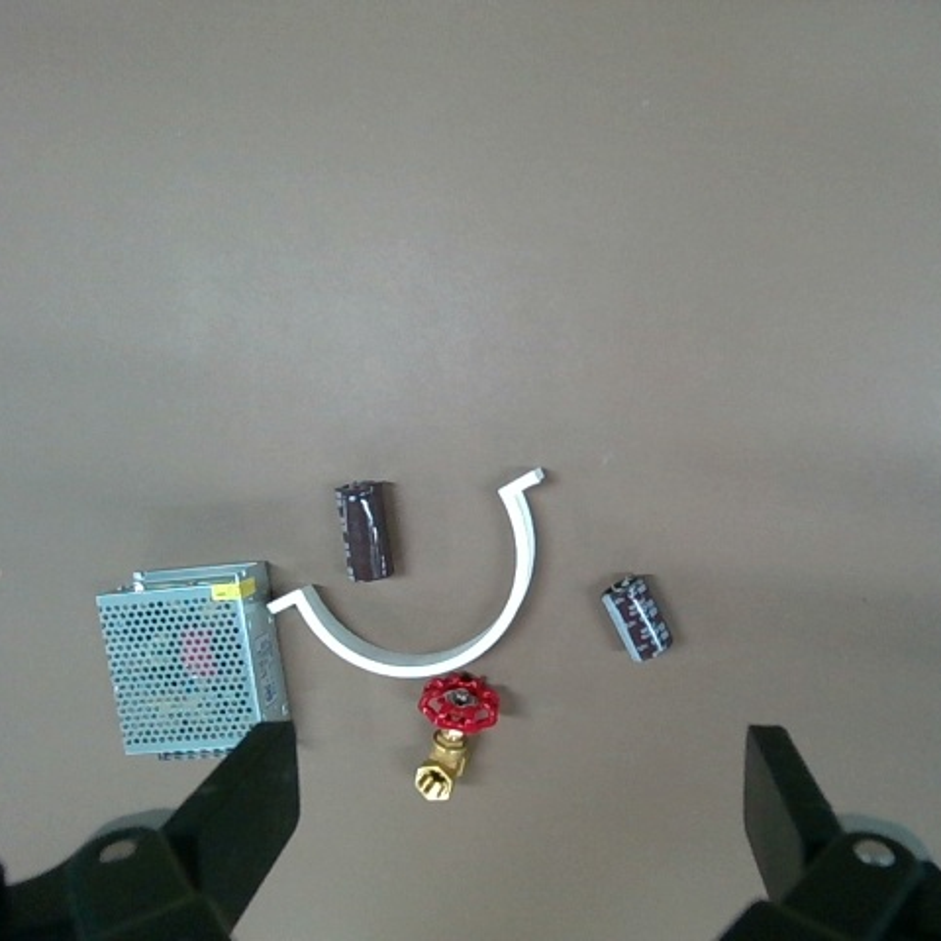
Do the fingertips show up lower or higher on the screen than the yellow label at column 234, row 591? lower
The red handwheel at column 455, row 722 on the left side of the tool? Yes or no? yes
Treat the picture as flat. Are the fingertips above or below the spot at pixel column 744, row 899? above
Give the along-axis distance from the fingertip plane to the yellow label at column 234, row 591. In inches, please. about 12.2 inches
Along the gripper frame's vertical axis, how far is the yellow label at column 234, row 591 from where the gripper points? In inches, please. 1.4 inches down
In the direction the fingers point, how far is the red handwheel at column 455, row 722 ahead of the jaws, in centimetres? about 29.4 centimetres
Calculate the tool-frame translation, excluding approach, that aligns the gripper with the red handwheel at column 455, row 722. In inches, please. 2.4 inches to the left, 4.5 inches down
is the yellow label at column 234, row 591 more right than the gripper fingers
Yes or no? no
